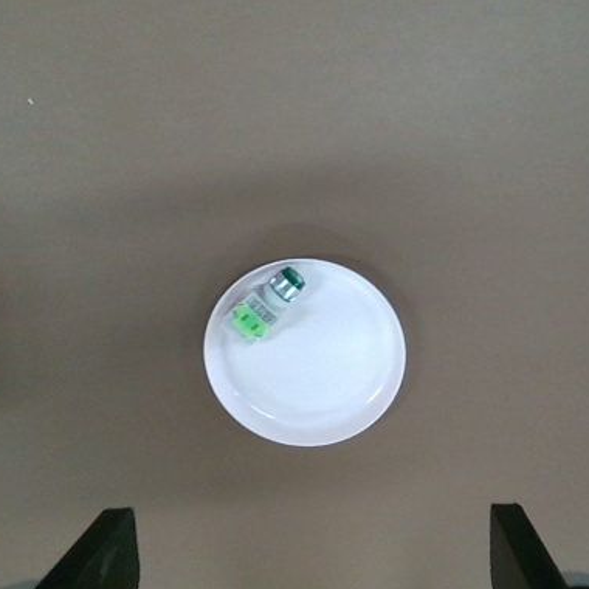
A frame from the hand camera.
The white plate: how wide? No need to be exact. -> About 18 centimeters, judging by the image.
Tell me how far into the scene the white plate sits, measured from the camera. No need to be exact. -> Estimated at 57 centimeters.
